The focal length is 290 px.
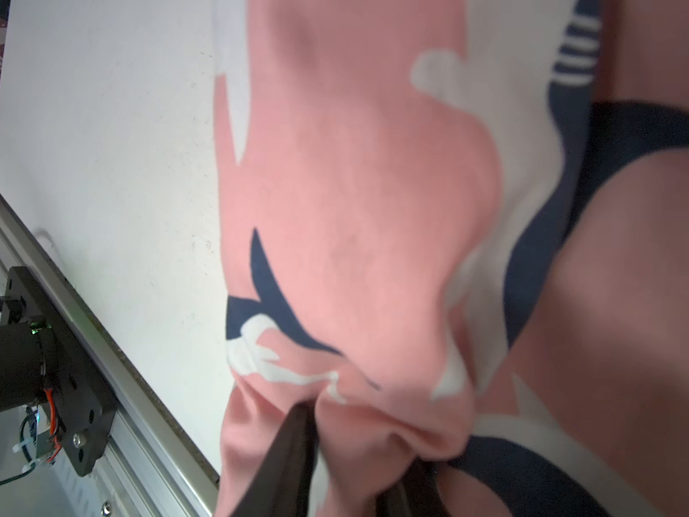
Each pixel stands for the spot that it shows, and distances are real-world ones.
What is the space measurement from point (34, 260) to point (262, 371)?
1.013 feet

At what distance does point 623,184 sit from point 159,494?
0.271 meters

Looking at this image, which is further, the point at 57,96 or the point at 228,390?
the point at 57,96

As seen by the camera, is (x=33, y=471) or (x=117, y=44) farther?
(x=33, y=471)

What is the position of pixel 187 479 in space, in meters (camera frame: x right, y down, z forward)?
(-0.095, 0.124, 0.173)

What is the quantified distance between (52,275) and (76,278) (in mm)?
38

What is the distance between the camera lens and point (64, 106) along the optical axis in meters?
0.235

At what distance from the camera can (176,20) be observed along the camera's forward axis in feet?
0.554

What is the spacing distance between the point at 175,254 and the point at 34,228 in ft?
0.706

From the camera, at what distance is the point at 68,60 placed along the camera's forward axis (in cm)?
23.0

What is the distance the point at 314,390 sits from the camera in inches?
3.35

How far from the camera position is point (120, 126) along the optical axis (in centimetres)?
19.8

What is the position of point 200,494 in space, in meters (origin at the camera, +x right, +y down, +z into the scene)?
(-0.085, 0.129, 0.168)

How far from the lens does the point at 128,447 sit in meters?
0.200

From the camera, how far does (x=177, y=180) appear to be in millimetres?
172

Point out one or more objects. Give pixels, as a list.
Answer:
- shorts (370, 200)

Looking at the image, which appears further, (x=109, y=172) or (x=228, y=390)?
(x=109, y=172)

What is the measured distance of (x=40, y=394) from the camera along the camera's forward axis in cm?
22.8
